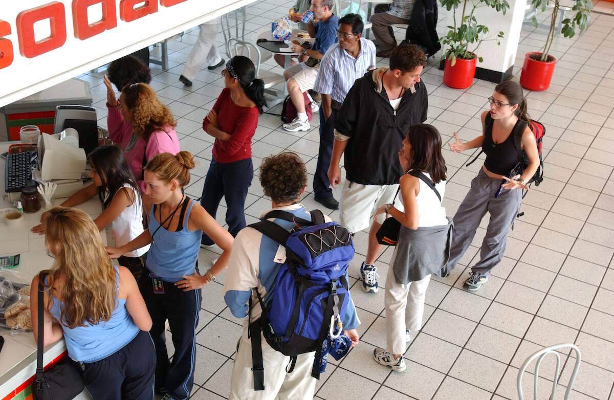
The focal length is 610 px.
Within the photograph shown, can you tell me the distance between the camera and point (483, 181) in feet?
13.9

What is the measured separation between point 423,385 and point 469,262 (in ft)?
4.58

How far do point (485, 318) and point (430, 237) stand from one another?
1.20 metres

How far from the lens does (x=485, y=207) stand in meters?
4.34

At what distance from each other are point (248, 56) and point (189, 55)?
152 cm

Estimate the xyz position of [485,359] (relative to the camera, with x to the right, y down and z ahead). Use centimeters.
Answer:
(116, 103, 392)

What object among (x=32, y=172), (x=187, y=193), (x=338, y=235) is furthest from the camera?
(x=187, y=193)

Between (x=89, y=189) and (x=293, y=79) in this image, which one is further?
(x=293, y=79)

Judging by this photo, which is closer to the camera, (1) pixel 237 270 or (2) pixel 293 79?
(1) pixel 237 270

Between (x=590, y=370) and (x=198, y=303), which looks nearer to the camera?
(x=198, y=303)

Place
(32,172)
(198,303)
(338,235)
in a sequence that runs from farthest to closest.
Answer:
1. (32,172)
2. (198,303)
3. (338,235)

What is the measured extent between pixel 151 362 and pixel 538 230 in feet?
12.0

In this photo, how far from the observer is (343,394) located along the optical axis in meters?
3.60

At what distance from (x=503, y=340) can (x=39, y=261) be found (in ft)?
9.63

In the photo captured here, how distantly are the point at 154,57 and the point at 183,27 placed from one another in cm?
559

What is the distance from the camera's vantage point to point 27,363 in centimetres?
252

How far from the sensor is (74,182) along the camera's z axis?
3.77 m

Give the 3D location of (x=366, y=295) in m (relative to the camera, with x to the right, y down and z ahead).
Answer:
(0.43, 0.69, 4.39)

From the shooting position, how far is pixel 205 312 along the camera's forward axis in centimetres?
410

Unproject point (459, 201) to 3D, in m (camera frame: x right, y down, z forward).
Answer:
(1.39, 0.02, 5.53)

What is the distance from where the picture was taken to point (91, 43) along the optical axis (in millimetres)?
2535

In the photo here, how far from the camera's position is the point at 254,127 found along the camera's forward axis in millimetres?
4145

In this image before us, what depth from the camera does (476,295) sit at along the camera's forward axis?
4.47m
